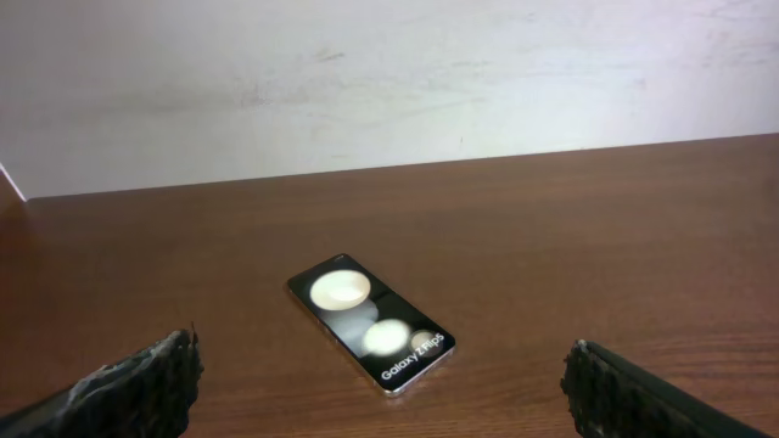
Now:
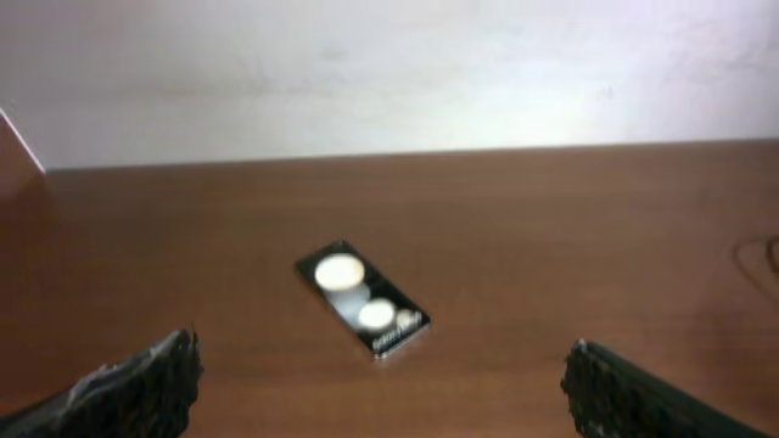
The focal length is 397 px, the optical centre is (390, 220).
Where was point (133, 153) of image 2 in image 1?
[119, 177]
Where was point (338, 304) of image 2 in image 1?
[338, 327]
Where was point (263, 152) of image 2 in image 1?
[259, 170]
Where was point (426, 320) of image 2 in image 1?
[450, 343]
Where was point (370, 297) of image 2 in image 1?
[378, 317]
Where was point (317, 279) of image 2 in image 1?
[312, 298]
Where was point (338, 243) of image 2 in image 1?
[339, 258]
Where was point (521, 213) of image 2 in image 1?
[553, 216]
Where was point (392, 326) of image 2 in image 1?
[406, 351]
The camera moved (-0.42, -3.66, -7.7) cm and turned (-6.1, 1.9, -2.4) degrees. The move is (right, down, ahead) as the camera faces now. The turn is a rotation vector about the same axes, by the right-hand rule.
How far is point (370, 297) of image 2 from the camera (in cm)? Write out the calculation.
In image 1: (378, 317)
Lens distortion: small
Without the rotation = (378, 317) rotated by (6.1, -1.9, 2.4) degrees = (362, 272)
Disparity in y = 272 − 297 = -25 px
Pixels from centre = 272 − 220 = 52 px
Depth = (focal length × move down − pixels from centre × move ahead) / disparity = (397 × (-3.66) − 52 × (-7.7)) / (-25) = (-1453.02 − (-400.4)) / (-25) = -1052.62 / (-25) = 42.1 cm
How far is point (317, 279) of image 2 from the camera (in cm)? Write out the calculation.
In image 1: (312, 298)
Lens distortion: small
Without the rotation = (312, 298) rotated by (6.1, -1.9, 2.4) degrees = (297, 252)
Disparity in y = 252 − 279 = -27 px
Pixels from centre = 252 − 220 = 32 px
Depth = (focal length × move down − pixels from centre × move ahead) / disparity = (397 × (-3.66) − 32 × (-7.7)) / (-27) = (-1453.02 − (-246.4)) / (-27) = -1206.62 / (-27) = 44.7 cm
